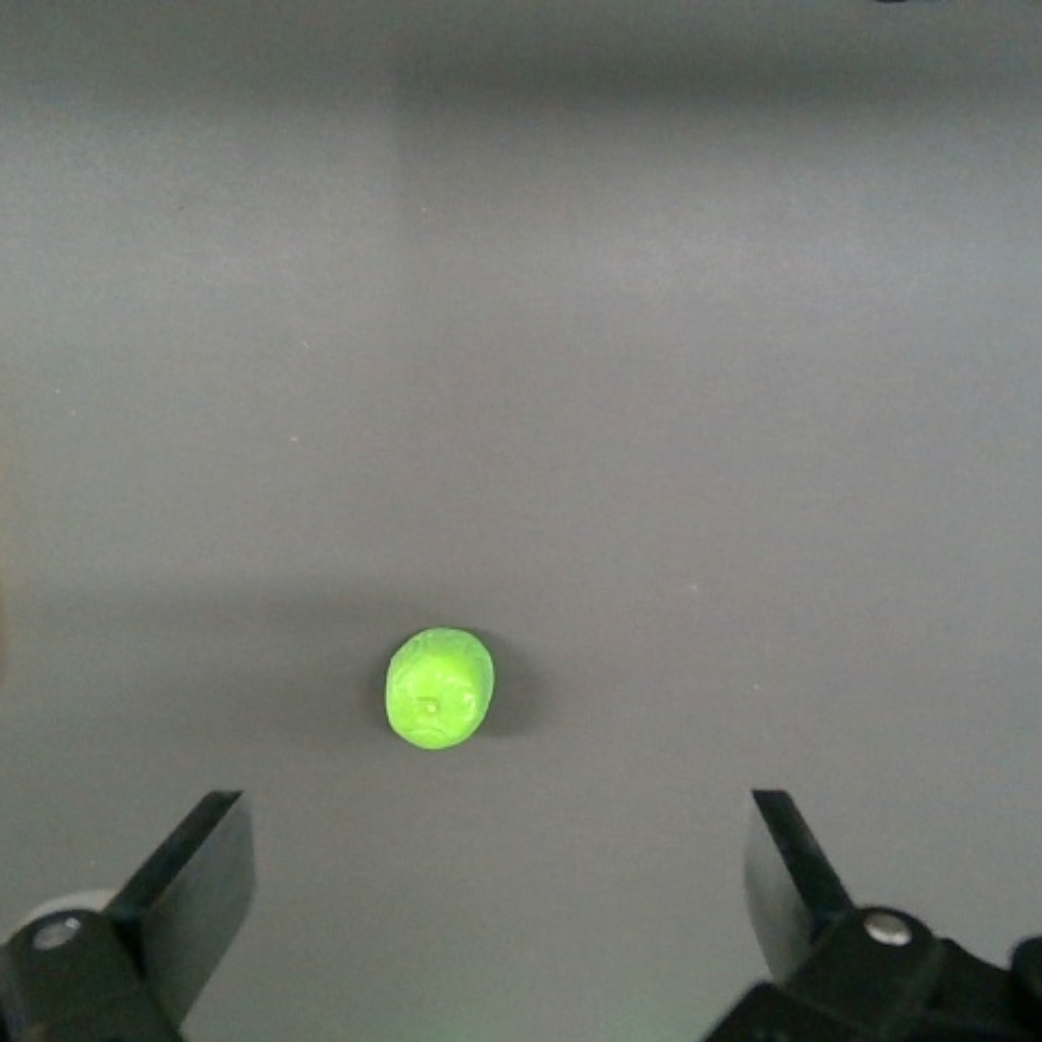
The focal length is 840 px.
(1) how wide the apple at (439,687) is?
a: 15.0 centimeters
b: 7.2 centimeters
c: 3.5 centimeters
Solution: b: 7.2 centimeters
(2) Estimate the camera's range to the apple at (439,687).
a: 53.8 centimeters
b: 22.2 centimeters
c: 34.6 centimeters
Solution: a: 53.8 centimeters
